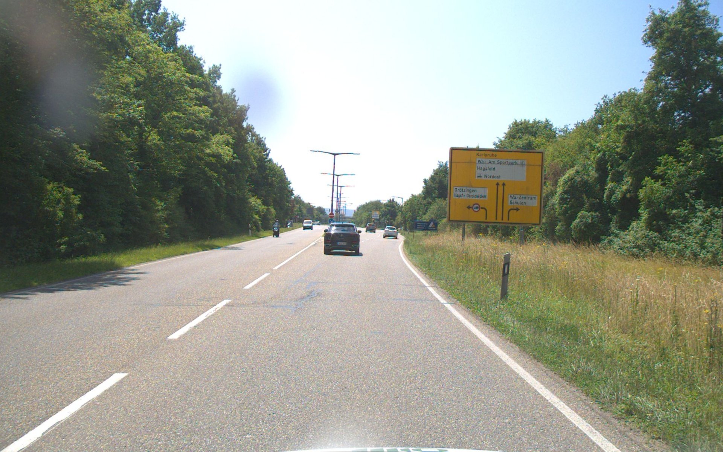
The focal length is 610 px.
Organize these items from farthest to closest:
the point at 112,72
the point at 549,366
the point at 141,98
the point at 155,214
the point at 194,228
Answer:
1. the point at 194,228
2. the point at 155,214
3. the point at 141,98
4. the point at 112,72
5. the point at 549,366

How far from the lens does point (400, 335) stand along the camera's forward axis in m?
8.47

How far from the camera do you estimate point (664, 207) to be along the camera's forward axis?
114 feet

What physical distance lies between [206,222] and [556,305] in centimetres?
4396

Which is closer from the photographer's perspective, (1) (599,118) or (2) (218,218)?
(1) (599,118)

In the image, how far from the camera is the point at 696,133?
1453 inches

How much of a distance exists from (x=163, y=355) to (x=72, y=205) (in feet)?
58.1

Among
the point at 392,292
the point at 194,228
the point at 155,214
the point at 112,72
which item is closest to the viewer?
the point at 392,292

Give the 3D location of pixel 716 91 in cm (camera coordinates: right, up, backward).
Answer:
(2118, 754, -3690)

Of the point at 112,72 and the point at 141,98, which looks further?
the point at 141,98

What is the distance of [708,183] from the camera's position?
34.2 m

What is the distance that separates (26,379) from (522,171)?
75.6 ft

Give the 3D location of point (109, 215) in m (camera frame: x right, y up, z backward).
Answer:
(-11.76, 0.29, -27.69)

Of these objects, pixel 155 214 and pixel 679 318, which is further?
pixel 155 214

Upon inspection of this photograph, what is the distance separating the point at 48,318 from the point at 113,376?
423 cm

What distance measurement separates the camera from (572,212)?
143 ft

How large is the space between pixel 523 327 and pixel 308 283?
25.1ft

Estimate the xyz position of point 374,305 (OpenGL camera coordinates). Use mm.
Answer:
(144, -1505, -11524)

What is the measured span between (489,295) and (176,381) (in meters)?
7.32

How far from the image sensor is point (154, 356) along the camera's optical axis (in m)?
6.85

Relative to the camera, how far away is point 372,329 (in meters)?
8.93

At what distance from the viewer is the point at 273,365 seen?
260 inches

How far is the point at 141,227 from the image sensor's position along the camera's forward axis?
33823 mm
